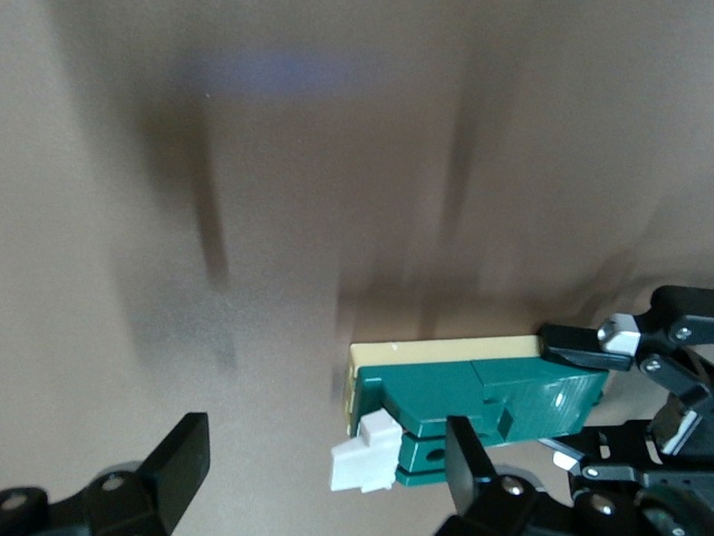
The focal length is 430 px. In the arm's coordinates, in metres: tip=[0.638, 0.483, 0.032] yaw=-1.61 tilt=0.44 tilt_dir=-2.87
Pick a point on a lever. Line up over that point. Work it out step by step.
Lever: at (366, 452)
Going straight down, the gripper lands at: (322, 359)
Gap right in the picture ≈ 0.012 m
Gap up in the picture ≈ -0.009 m
Picture right, in the arm's axes = (cos(yaw), sin(yaw)) = (cos(-1.61), sin(-1.61)) = (-0.039, -0.999)
Picture up, in the arm's axes = (-sin(yaw), cos(yaw)) = (0.999, -0.039)
Move = gap right × picture right + gap up × picture up = 0.012 × (-0.039, -0.999) + (-0.009) × (0.999, -0.039) = (-0.009, -0.012) m
Goal = tip + move = (0.638, 0.483) + (-0.009, -0.012) = (0.629, 0.471) m
Distance to move = √((-0.009)² + (-0.012)²) = 0.015 m
Lined up before the move (within 0.02 m)? 0.015 < 0.02, so yes
